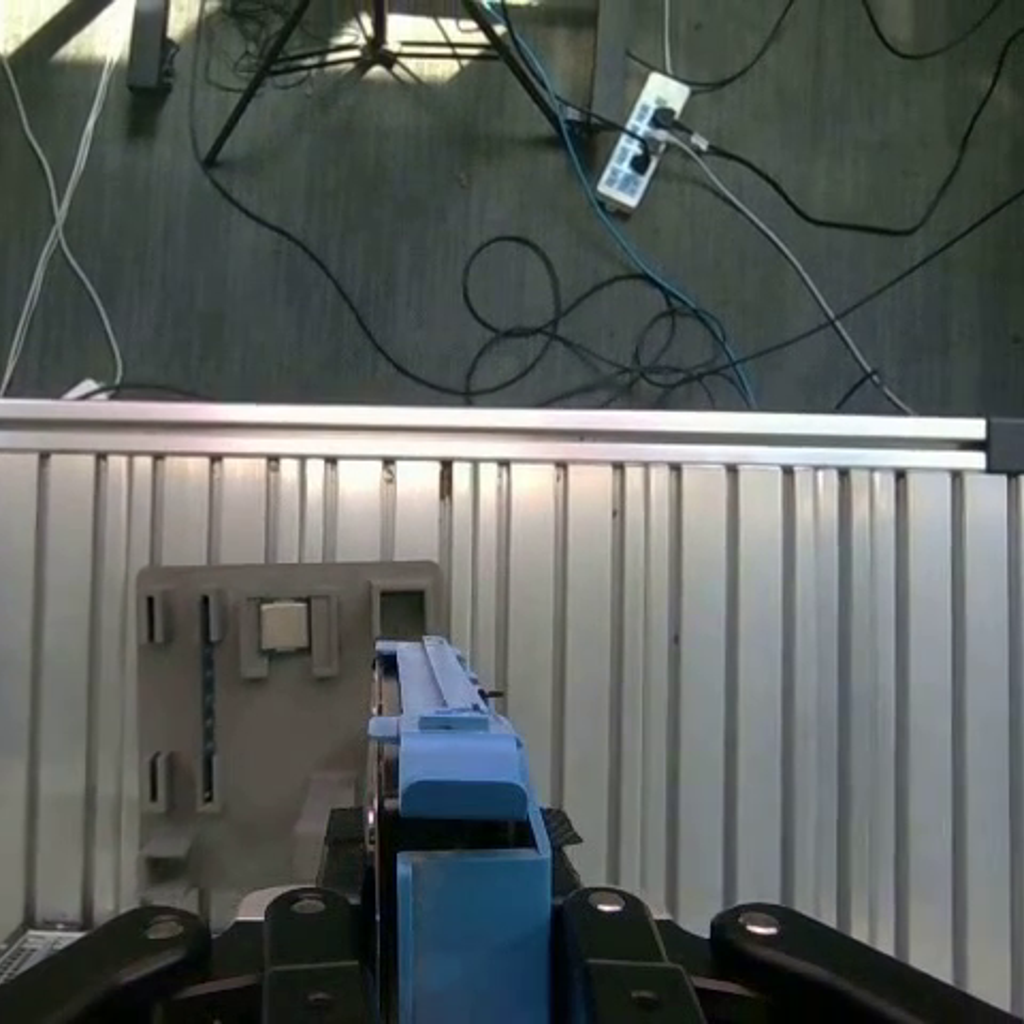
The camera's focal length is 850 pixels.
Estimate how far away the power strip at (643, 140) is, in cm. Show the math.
Physical size ~ 24.4 cm
Endpoints: (613, 206), (672, 80)
Size in the image = sqrt((672 - 613)**2 + (206 - 80)**2) = 139 px
Depth = focal length * physical size / size in the image = 850 * 24.4 / 139 = 149.2 cm
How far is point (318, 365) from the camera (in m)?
1.440
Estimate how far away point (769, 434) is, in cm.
58.8
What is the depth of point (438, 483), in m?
0.589
